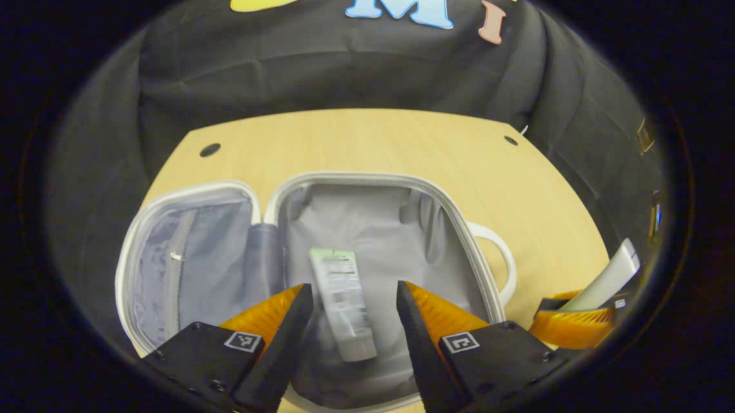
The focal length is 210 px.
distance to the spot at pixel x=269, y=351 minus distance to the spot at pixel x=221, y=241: -0.166 meters
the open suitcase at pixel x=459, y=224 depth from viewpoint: 0.247 meters
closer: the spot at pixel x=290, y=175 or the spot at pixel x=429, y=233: The spot at pixel x=429, y=233
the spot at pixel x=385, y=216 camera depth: 0.310 meters
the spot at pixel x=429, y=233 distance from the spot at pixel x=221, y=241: 0.292 meters
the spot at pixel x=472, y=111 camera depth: 0.844 meters
